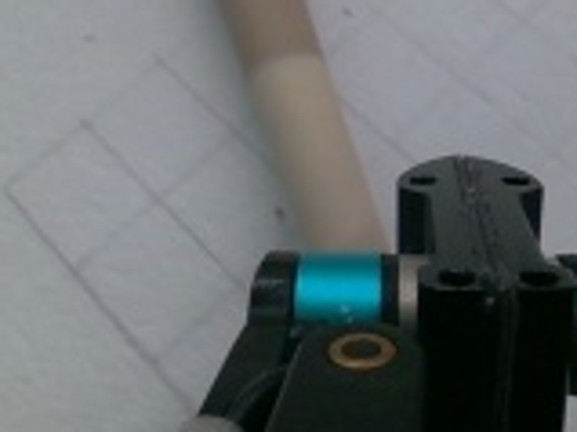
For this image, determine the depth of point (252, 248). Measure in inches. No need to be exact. 6
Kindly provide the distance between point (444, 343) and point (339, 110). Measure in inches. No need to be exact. 3
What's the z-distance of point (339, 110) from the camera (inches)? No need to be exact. 6
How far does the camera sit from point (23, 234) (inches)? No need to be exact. 6
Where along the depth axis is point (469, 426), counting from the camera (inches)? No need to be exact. 3
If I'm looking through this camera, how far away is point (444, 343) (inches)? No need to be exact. 3
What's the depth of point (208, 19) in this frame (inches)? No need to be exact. 7
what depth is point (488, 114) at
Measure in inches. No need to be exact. 6
